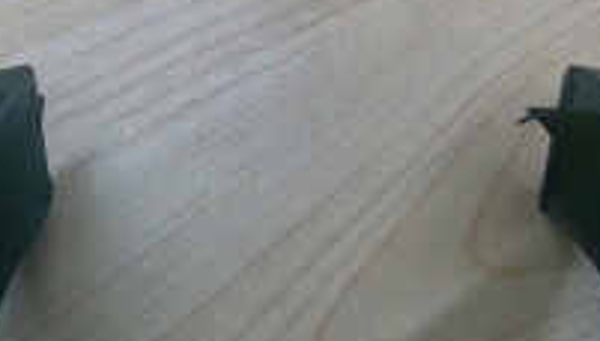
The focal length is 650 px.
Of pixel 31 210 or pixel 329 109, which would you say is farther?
pixel 329 109

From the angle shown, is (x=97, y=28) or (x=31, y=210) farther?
(x=97, y=28)

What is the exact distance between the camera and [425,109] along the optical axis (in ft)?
0.363

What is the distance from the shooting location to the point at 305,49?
0.370 feet

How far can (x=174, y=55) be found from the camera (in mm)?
111

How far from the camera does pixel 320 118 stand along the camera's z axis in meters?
0.109

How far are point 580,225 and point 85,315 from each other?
7.2 cm

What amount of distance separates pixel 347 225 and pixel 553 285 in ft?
0.105

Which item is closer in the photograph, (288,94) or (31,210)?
(31,210)

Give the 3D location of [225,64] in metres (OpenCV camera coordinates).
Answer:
(-0.013, -0.018, 0.111)

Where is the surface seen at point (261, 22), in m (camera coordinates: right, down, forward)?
(-0.007, -0.026, 0.114)

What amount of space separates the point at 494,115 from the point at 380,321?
0.040m

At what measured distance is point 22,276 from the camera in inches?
3.80

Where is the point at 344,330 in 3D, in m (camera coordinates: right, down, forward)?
(0.006, 0.023, 0.098)

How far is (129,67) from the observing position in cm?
10.9

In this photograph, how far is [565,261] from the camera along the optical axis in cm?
10.4

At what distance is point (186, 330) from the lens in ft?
0.315

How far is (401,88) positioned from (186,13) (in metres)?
0.040

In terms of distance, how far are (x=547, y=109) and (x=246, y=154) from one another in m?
0.050

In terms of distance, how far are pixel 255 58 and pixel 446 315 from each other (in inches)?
2.03

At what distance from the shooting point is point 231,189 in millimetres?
103
